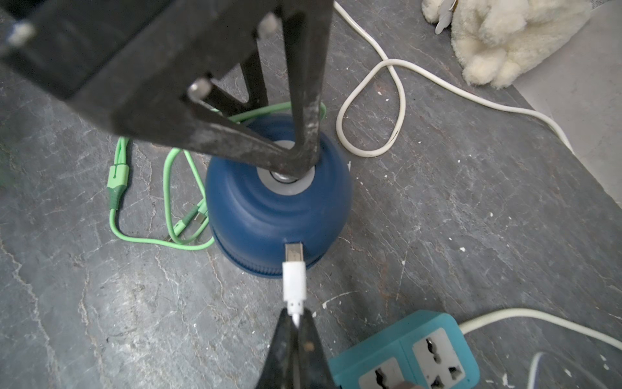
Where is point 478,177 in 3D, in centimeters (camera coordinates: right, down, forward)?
(23.4, -2.1, 28.4)

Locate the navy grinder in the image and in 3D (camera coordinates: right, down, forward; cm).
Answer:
[269, 216], at (-1.3, 0.8, 9.4)

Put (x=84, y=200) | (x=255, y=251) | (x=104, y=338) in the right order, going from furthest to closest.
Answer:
1. (x=84, y=200)
2. (x=104, y=338)
3. (x=255, y=251)

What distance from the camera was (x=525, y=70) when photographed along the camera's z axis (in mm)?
332

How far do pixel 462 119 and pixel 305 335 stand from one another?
37.2 cm

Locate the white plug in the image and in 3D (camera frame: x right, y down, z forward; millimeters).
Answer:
(294,280), at (-2, 31, 85)

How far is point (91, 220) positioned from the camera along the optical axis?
18.6cm

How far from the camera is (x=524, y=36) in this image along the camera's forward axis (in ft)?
0.957

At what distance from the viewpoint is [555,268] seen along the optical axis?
255 millimetres

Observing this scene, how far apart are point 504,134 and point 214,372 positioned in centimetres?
45.7

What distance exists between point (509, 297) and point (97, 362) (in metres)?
0.376

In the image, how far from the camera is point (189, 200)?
20.7 cm

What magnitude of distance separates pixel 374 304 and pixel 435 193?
0.487ft

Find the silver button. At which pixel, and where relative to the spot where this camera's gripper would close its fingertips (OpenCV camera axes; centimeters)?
(286, 183), offset (-0.7, -5.5, 0.4)

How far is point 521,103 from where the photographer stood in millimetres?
361

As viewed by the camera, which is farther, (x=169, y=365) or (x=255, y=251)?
(x=169, y=365)

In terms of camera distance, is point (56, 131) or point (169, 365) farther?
point (56, 131)

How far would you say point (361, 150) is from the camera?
0.258 m

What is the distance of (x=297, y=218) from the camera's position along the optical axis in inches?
3.75

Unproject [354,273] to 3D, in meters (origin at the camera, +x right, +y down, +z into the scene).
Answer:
(0.053, 0.071, 0.210)
